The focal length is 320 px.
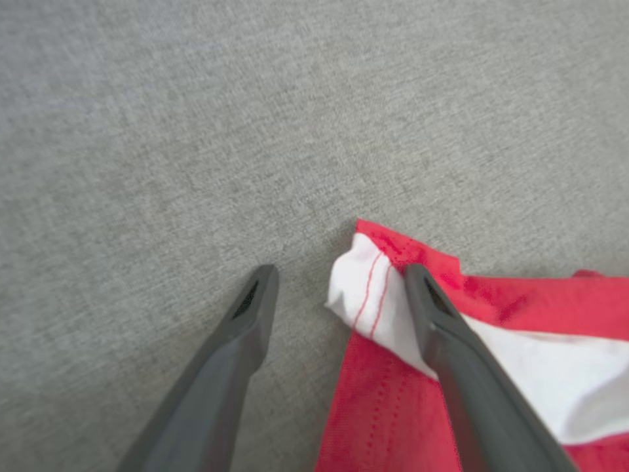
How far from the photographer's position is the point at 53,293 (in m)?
0.076

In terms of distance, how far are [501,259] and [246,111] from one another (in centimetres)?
10.1

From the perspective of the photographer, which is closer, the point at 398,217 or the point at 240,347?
the point at 240,347

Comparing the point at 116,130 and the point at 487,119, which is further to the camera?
the point at 487,119

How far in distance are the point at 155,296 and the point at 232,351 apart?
24 mm

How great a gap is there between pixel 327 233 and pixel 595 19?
0.643 ft

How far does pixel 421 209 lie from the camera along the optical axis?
0.106 m

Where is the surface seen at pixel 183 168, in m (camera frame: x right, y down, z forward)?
(-0.034, -0.017, 0.088)

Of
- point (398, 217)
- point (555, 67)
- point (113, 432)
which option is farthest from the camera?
point (555, 67)

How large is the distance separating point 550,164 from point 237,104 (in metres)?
0.126

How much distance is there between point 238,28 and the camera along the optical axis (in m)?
0.099

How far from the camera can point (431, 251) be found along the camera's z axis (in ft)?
0.335

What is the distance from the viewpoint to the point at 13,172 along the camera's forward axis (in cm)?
7.8

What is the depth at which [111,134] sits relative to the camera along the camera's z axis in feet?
0.278

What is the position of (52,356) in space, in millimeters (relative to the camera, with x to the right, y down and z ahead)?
(-58, 27, 74)

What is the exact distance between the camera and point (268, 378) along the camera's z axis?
0.086 metres

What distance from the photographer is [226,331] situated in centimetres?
7.7

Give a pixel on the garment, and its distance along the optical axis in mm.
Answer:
(362, 299), 91 mm
